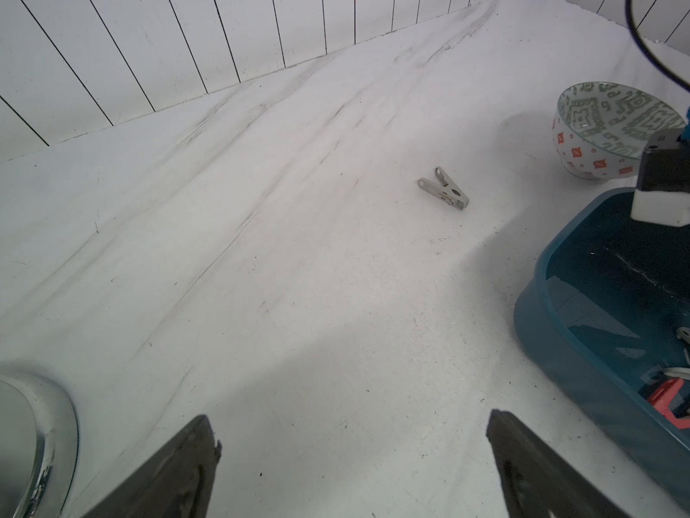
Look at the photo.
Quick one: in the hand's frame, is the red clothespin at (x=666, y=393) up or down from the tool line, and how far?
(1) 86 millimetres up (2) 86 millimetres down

2

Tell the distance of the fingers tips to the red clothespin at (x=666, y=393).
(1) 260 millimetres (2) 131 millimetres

1

